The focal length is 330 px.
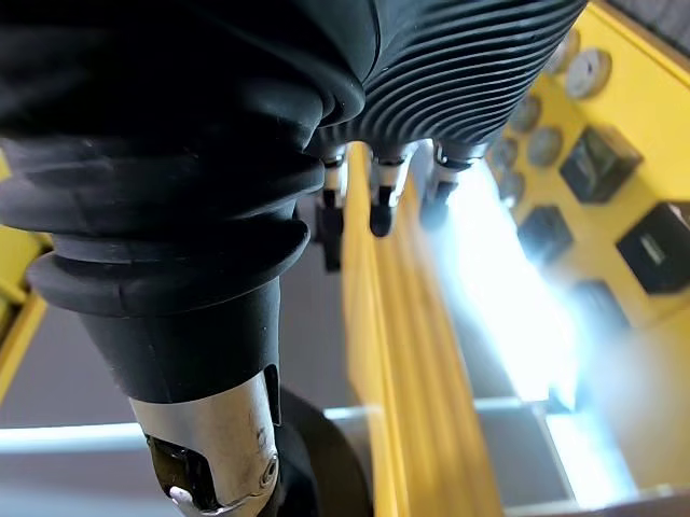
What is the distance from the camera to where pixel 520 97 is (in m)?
0.093

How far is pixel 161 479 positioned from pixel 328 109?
102 mm

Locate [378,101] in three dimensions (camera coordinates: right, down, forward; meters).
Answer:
(0.011, -0.045, 0.085)

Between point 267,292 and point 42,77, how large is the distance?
4.7cm

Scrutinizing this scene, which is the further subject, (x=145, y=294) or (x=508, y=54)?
(x=508, y=54)

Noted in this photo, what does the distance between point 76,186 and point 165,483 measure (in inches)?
3.10

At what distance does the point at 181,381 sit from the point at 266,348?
1.9cm

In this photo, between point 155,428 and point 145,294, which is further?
point 155,428

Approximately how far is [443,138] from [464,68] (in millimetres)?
29

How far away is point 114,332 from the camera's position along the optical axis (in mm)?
61

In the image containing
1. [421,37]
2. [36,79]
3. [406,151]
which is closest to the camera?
[36,79]

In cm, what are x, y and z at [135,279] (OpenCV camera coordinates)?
(-3.4, 0.1, 5.5)

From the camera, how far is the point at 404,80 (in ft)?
0.260

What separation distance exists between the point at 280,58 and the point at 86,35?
0.024m

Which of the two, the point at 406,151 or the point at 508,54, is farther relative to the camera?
the point at 406,151

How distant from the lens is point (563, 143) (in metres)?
0.640

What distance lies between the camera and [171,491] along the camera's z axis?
8.7cm

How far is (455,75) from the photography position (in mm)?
81

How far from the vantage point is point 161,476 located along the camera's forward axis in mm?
86

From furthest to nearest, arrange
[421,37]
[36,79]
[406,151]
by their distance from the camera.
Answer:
[406,151] → [421,37] → [36,79]

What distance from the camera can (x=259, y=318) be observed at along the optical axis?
71mm

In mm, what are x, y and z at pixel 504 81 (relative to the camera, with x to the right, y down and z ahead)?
(43, -50, 84)

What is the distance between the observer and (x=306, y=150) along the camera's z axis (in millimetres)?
107
